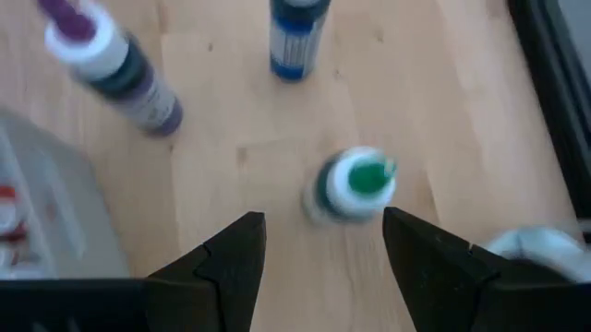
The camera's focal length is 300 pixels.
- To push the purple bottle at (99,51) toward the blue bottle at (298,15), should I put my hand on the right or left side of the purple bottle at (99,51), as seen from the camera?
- Left
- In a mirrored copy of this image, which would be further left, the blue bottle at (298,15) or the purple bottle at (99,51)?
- The blue bottle
